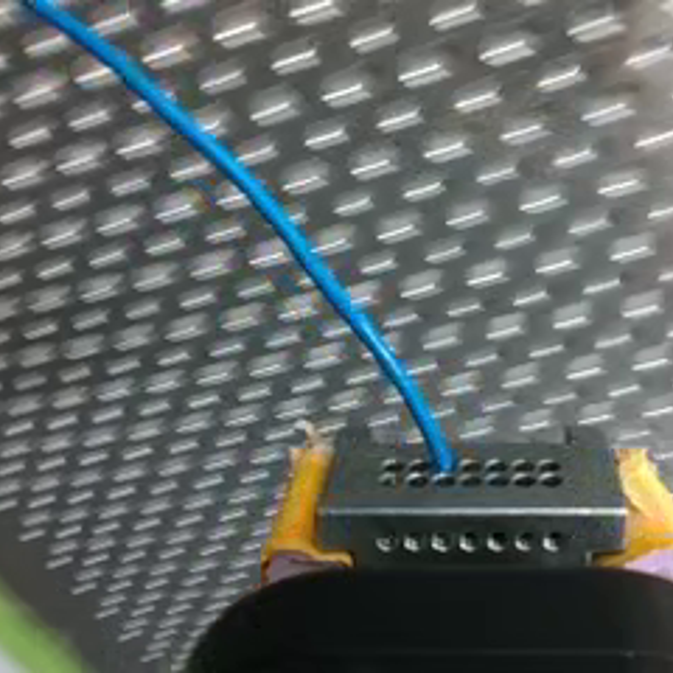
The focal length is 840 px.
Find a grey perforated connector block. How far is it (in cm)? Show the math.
Position in the image: (528, 506)
Endpoints: (323, 497), (623, 497)
Apparent size = 623 - 323 = 300 px
True size ~ 3.9 cm
Distance = focal length * true size / apparent size = 840 * 3.9 / 300 = 10.9 cm
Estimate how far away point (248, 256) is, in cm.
24.5
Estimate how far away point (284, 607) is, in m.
0.079
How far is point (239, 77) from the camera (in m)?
0.207
